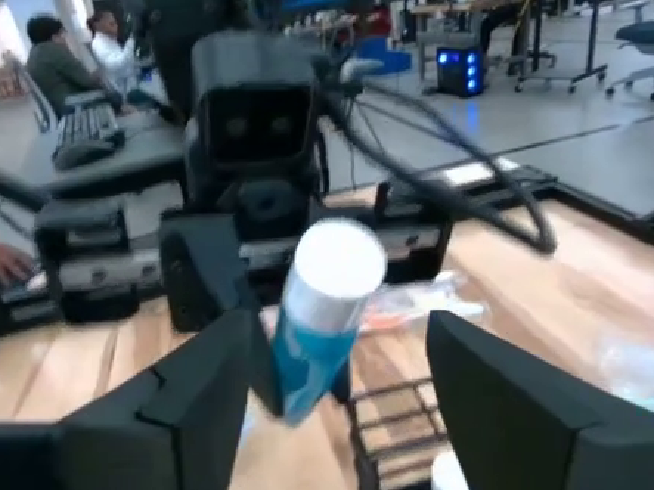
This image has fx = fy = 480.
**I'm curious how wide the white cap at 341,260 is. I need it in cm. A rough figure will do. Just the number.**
2

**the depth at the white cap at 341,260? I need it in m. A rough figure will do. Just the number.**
0.12

